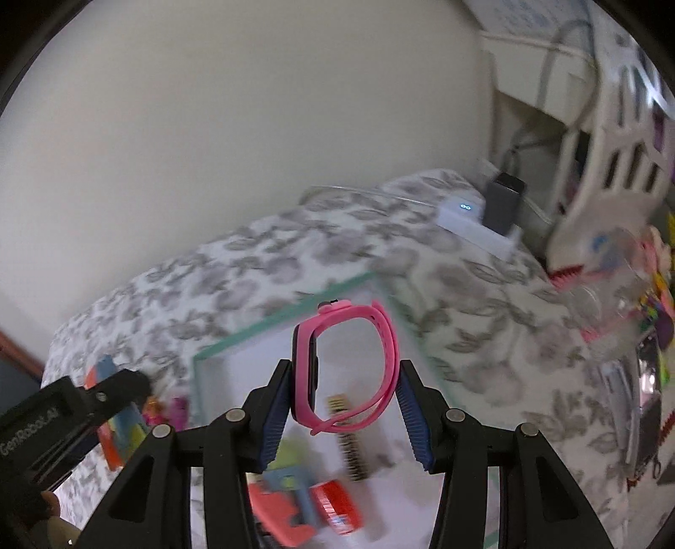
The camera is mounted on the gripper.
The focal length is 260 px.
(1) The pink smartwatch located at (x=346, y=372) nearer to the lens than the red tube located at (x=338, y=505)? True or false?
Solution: False
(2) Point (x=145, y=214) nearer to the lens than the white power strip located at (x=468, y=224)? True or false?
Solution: False
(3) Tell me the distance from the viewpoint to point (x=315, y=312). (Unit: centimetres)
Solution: 29.0 centimetres
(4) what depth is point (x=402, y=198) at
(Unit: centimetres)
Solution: 38.6 centimetres
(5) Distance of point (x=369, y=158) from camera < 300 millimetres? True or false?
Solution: False
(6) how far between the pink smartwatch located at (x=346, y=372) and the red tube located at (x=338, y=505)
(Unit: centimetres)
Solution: 12.9 centimetres
